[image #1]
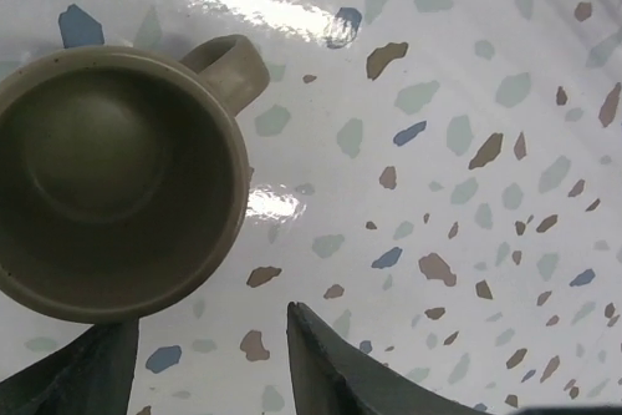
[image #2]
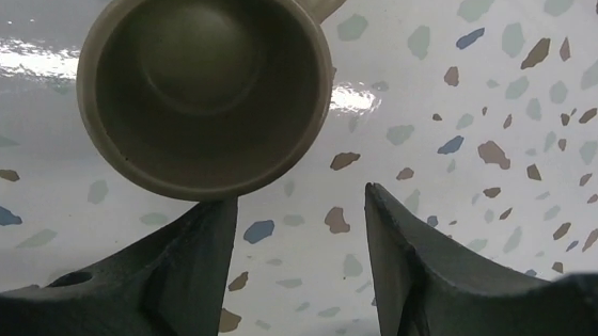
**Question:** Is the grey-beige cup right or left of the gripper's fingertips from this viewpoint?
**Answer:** left

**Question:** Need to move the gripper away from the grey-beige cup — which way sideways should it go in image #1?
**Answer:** right

